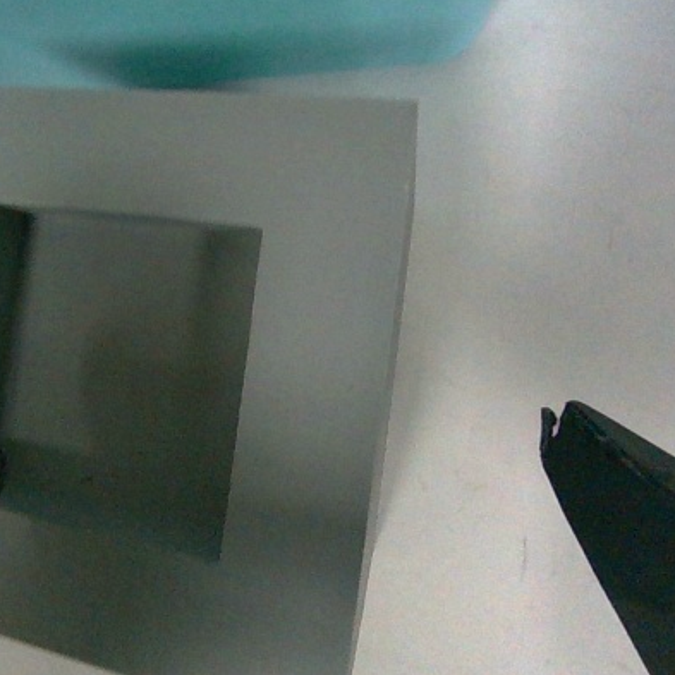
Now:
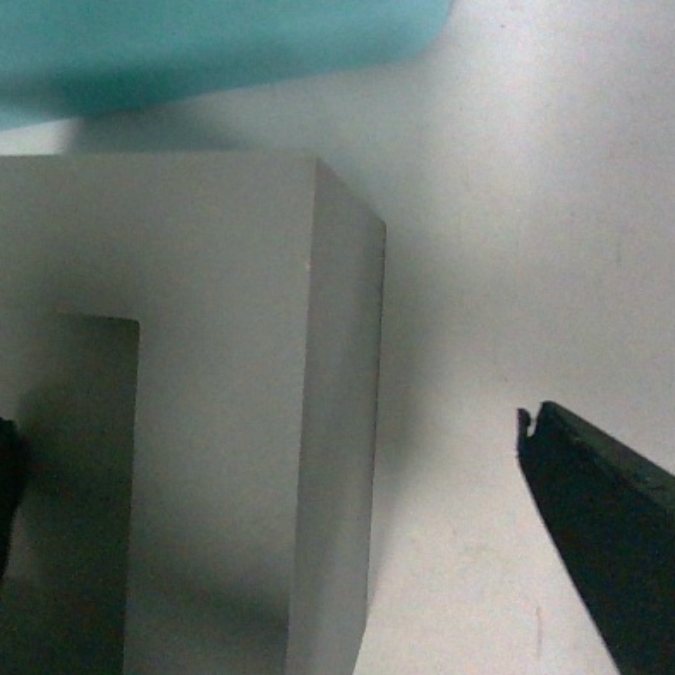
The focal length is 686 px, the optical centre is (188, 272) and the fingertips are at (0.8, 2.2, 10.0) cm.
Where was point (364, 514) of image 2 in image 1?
[383, 445]
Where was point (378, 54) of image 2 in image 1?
[418, 56]
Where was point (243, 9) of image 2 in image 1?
[324, 0]
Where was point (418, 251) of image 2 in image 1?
[438, 226]
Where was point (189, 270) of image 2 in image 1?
[307, 190]
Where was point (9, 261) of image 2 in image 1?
[145, 178]
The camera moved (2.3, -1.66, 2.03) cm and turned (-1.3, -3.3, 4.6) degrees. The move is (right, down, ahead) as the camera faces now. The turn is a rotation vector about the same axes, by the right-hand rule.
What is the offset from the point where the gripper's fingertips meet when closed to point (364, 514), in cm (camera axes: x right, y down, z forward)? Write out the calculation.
Match in image 1: (383, 445)
Lens distortion: small
With the camera's turn undone = (383, 445) rotated by (1.3, 3.3, -4.6) degrees = (438, 414)
Shift in y = 414 − 514 = -100 px
Pixels from centre = 414 − 272 = 142 px
Depth = (focal length × move down − pixels from centre × move ahead) / shift = (686 × (-1.66) − 142 × 2.03) / (-100) = (-1138.76 − 288.26) / (-100) = -1427.02 / (-100) = 14.3 cm
Right of the camera = (x − centre x) × depth / focal length = (364 − 188) × 14.3 / 686 = 3.7 cm
Down from the camera = (y − centre y) × depth / focal length = (514 − 272) × 14.3 / 686 = 5.0 cm
From the fingertips = (right, down, depth) − fingertips = (3.7, 5.0, 14.3) − (0.8, 2.2, 10.0) = (2.9, 2.8, 4.3) cm
Between the fingers? no
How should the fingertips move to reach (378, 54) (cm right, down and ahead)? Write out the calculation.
Match in image 1: (418, 56)
Lens distortion: small
With the camera's turn undone = (418, 56) rotated by (1.3, 3.3, -4.6) degrees = (445, 14)
Shift in x = 445 − 378 = 67 px
Pixels from centre = 445 − 188 = 257 px
Depth = (focal length × move right − pixels from centre × move ahead) / shift = (686 × 2.3 − 257 × 2.03) / 67 = (1577.8 − 521.71) / 67 = 1056.09 / 67 = 15.8 cm
Right of the camera = (x − centre x) × depth / focal length = (378 − 188) × 15.8 / 686 = 4.4 cm
Down from the camera = (y − centre y) × depth / focal length = (54 − 272) × 15.8 / 686 = -5.0 cm
From the fingertips = (right, down, depth) − fingertips = (4.4, -5.0, 15.8) − (0.8, 2.2, 10.0) = (3.6, -7.2, 5.8) cm
Between the fingers? no
